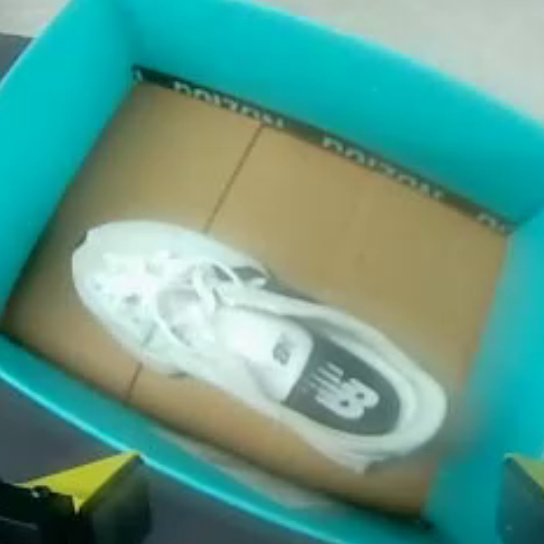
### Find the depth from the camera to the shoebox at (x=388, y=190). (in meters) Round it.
0.44 m

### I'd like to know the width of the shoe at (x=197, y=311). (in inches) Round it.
3 in

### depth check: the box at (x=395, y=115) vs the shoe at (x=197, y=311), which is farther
The box

